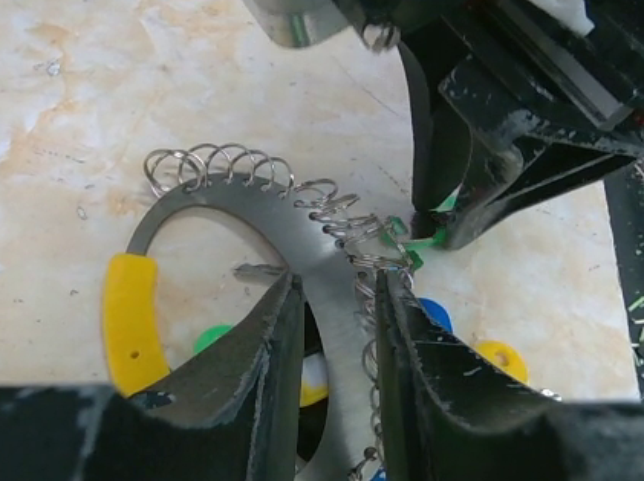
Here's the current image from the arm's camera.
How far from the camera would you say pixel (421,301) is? around 8.9 inches
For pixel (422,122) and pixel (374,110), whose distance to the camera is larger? pixel (374,110)
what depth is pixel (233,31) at around 12.1 inches
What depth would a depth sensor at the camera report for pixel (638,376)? around 9.6 inches
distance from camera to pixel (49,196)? around 9.2 inches
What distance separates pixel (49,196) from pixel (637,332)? around 9.8 inches
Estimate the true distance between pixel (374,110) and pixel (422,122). around 3.7 inches
